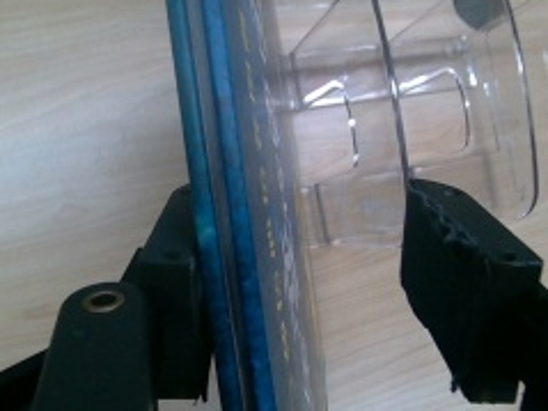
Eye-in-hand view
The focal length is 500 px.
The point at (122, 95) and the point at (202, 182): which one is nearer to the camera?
the point at (202, 182)
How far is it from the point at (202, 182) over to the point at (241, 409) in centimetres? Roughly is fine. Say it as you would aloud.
four centimetres
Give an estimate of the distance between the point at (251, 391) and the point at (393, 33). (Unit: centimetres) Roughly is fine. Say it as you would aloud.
thirty-five centimetres
